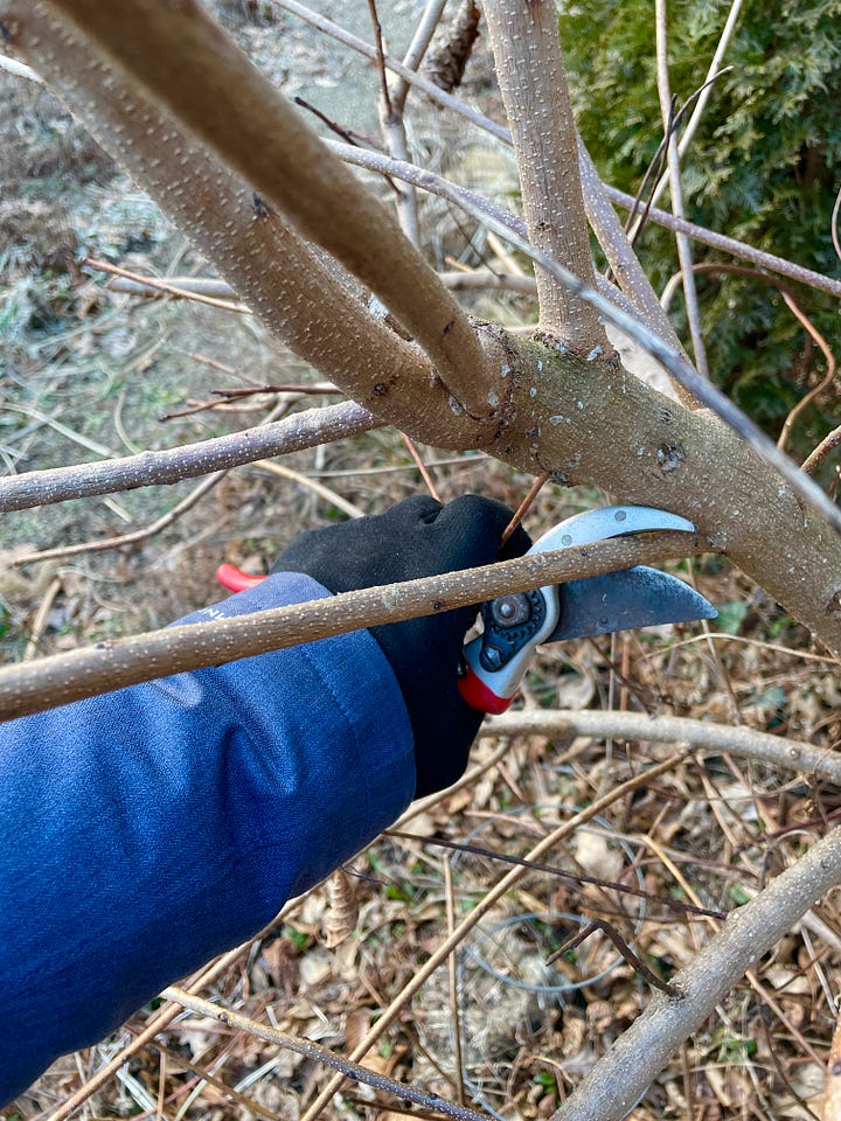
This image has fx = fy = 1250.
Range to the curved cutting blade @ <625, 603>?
50.4 cm.
